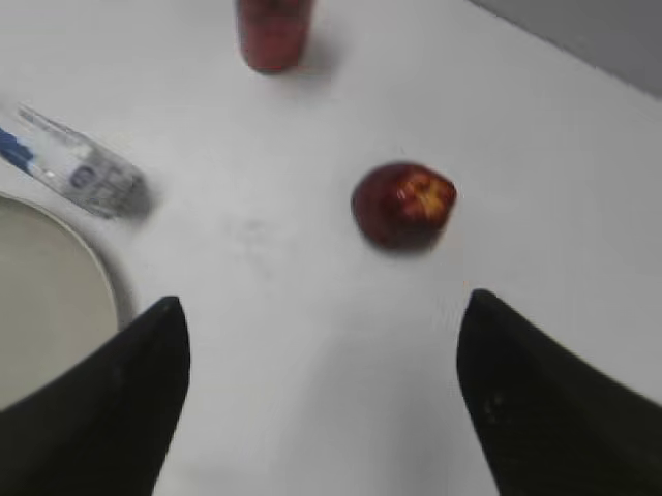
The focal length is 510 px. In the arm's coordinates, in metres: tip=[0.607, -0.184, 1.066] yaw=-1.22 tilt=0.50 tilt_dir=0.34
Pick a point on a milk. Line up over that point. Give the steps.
Milk: pixel (78, 171)
Spot straight below the gripper: (320, 288)
Offset right in the picture ≈ -0.144 m
Offset up in the picture ≈ 0.075 m
Picture right, in the arm's axes = (cos(yaw), sin(yaw)) = (cos(-1.22), sin(-1.22)) = (0.344, -0.939)
Picture up, in the arm's axes = (-sin(yaw), cos(yaw)) = (0.939, 0.344)
Move = offset right × picture right + offset up × picture up = -0.144 × (0.344, -0.939) + 0.075 × (0.939, 0.344) = (0.021, 0.161) m
New position = tip + move = (0.607, -0.184) + (0.021, 0.161) = (0.628, -0.023) m
Length of the move = √(0.021² + 0.161²) = 0.162 m
Lined up before moving (within 0.02 m)? 0.162 ≥ 0.02, so no
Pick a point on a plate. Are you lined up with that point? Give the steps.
Plate: pixel (31, 300)
Spot straight below the gripper: (320, 288)
Offset right in the picture ≈ -0.212 m
Offset up in the picture ≈ -0.006 m
Picture right, in the arm's axes = (cos(yaw), sin(yaw)) = (cos(-1.22), sin(-1.22)) = (0.344, -0.939)
Picture up, in the arm's axes = (-sin(yaw), cos(yaw)) = (0.939, 0.344)
Move = offset right × picture right + offset up × picture up = -0.212 × (0.344, -0.939) + (-0.006) × (0.939, 0.344) = (-0.079, 0.197) m
New position = tip + move = (0.607, -0.184) + (-0.079, 0.197) = (0.528, 0.013) m
Length of the move = √((-0.079)² + 0.197²) = 0.212 m
Lined up (within 0.02 m)? 0.212 ≥ 0.02, so no
